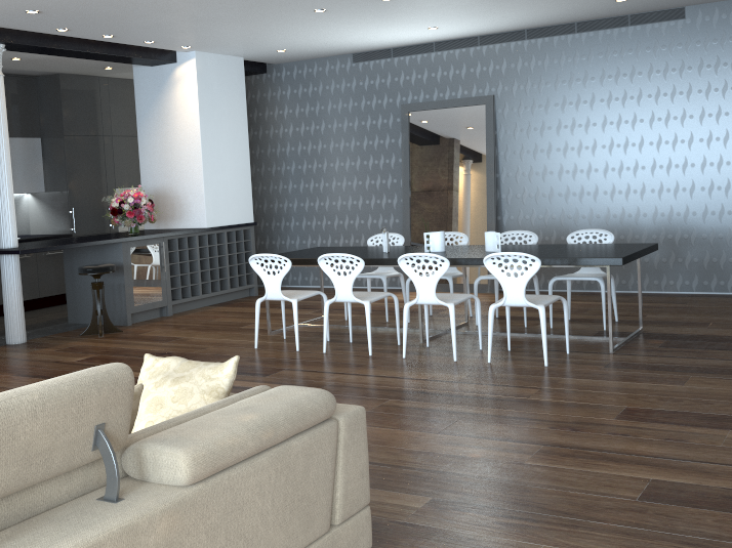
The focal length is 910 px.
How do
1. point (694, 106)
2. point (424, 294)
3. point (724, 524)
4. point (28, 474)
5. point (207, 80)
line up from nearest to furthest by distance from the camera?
point (28, 474)
point (724, 524)
point (424, 294)
point (694, 106)
point (207, 80)

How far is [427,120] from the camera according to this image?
1098cm

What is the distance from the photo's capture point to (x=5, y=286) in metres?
8.68

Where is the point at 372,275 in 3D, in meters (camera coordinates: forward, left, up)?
(9.02, -0.06, -0.01)

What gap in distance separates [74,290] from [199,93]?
2669 mm

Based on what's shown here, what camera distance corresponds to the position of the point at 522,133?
34.3 ft

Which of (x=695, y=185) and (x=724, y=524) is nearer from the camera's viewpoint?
(x=724, y=524)

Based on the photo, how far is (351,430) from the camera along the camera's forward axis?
3276 mm

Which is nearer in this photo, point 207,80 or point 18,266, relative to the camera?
point 18,266

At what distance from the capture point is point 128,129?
41.2 ft

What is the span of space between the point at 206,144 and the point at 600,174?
4491mm

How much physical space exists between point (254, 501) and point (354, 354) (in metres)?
4.60

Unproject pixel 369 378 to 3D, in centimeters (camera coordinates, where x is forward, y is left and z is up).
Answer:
(649, -2, -74)

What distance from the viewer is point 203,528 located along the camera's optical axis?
8.42ft

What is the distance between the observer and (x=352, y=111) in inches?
453

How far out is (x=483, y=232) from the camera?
1068cm

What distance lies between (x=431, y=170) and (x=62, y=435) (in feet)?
29.3

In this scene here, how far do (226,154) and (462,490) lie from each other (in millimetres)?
7469

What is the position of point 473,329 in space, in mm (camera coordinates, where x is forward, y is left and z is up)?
(8281, -963, -497)

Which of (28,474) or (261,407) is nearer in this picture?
(28,474)

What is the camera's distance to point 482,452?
4.68 meters

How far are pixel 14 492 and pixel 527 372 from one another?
182 inches

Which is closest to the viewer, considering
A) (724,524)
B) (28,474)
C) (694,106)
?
(28,474)
